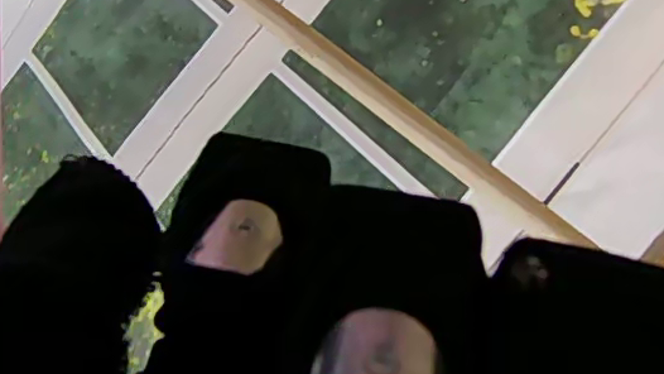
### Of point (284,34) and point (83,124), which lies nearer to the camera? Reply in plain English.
Out of point (284,34) and point (83,124), closest to the camera is point (284,34).

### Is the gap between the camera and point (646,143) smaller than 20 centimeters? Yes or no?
no

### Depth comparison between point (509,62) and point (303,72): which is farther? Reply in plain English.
Given point (509,62) and point (303,72), the farther one from the lens is point (303,72).

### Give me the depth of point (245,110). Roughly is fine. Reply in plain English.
The estimated depth of point (245,110) from the camera is 64 centimeters.

